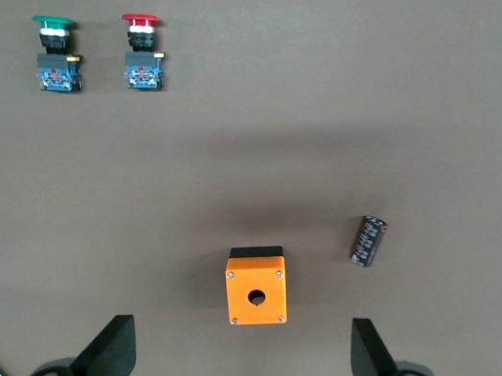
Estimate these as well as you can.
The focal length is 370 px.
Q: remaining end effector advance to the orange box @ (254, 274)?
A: Looks like 10.8 inches.
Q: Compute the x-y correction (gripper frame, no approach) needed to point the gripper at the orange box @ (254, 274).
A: It's 0.2 inches to the left and 2.8 inches down.
